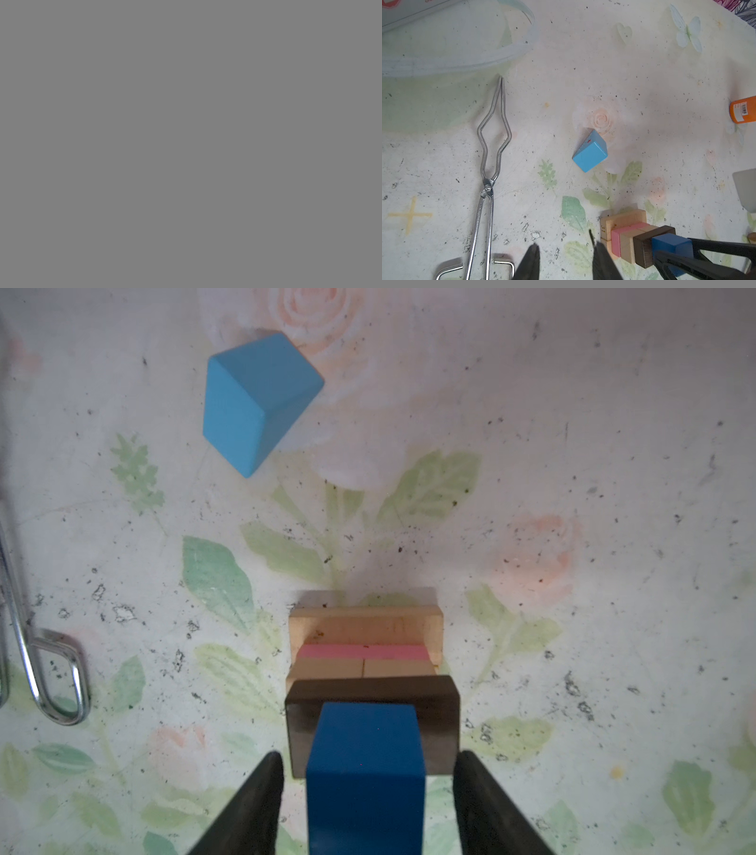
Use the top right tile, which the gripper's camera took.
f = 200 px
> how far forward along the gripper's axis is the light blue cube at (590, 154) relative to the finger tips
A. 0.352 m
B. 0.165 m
B
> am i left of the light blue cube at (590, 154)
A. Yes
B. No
A
